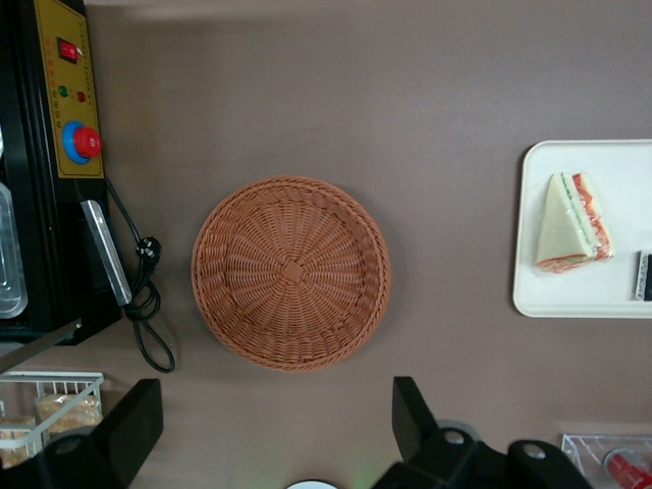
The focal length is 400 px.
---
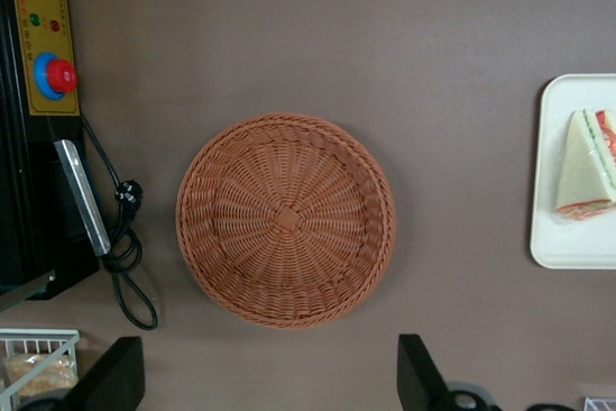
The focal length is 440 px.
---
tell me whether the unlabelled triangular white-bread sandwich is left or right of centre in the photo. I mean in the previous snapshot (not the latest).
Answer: right
